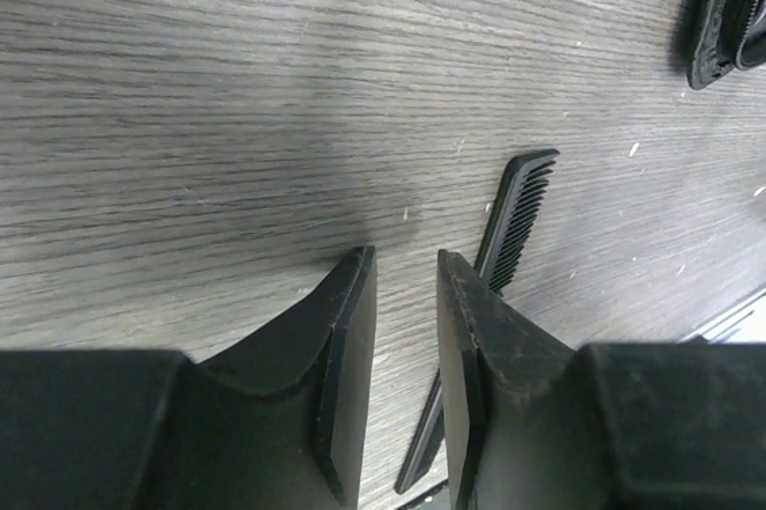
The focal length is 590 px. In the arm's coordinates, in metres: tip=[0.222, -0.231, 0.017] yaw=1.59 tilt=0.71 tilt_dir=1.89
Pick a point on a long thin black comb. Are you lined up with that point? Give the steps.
Long thin black comb: pixel (514, 213)
Going straight down, the gripper lands at: (383, 244)
Offset right in the image ≈ 0.050 m
Offset up in the image ≈ -0.015 m (measured parallel to the ground, though from here the point appears above the landing spot)
Image right, in the arm's axes = (cos(yaw), sin(yaw)) = (cos(1.59), sin(1.59)) = (-0.019, 1.000)
Image up, in the arm's axes = (-sin(yaw), cos(yaw)) = (-1.000, -0.019)
Move = offset right × image right + offset up × image up = 0.050 × (-0.019, 1.000) + (-0.015) × (-1.000, -0.019) = (0.014, 0.050) m
Goal = tip + move = (0.222, -0.231) + (0.014, 0.050) = (0.236, -0.181) m
Distance to move = √(0.014² + 0.050²) = 0.052 m
Lined up (within 0.02 m)? 0.052 ≥ 0.02, so no
